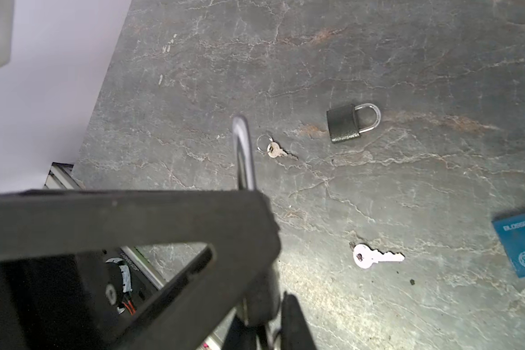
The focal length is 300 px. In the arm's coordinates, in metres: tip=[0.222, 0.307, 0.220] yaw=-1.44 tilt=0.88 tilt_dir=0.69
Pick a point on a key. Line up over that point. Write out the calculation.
Key: pixel (365, 255)
Where the gripper would land: (263, 312)
Gap right in the picture ≈ -0.023 m, after correcting for the viewing angle (in raw pixels, the point is right of the landing spot)
Gap up in the picture ≈ -0.004 m
Picture right, in the arm's axes = (cos(yaw), sin(yaw)) = (cos(-1.44), sin(-1.44)) = (0.130, -0.991)
Picture up, in the arm's axes = (-sin(yaw), cos(yaw)) = (0.991, 0.130)
Move = gap right · picture right + gap up · picture up = -0.023 · (0.130, -0.991) + (-0.004) · (0.991, 0.130) = (-0.007, 0.022) m
Target = tip + move = (0.222, 0.307) + (-0.007, 0.022) = (0.215, 0.329) m
Length of the move = √((-0.007)² + 0.022²) = 0.023 m
Lined up before moving (within 0.02 m)? 0.023 ≥ 0.02, so no
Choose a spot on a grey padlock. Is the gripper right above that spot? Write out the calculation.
Grey padlock: pixel (344, 129)
Where the gripper would land: (263, 312)
Gap right in the picture ≈ -0.030 m, after correcting for the viewing angle (in raw pixels, the point is right of the landing spot)
Gap up in the picture ≈ 0.105 m
Picture right, in the arm's axes = (cos(yaw), sin(yaw)) = (cos(-1.44), sin(-1.44)) = (0.130, -0.991)
Picture up, in the arm's axes = (-sin(yaw), cos(yaw)) = (0.991, 0.130)
Move = gap right · picture right + gap up · picture up = -0.030 · (0.130, -0.991) + 0.105 · (0.991, 0.130) = (0.100, 0.043) m
Target = tip + move = (0.222, 0.307) + (0.100, 0.043) = (0.322, 0.350) m
Length of the move = √(0.100² + 0.043²) = 0.109 m
Lined up (within 0.02 m)? 0.109 ≥ 0.02, so no
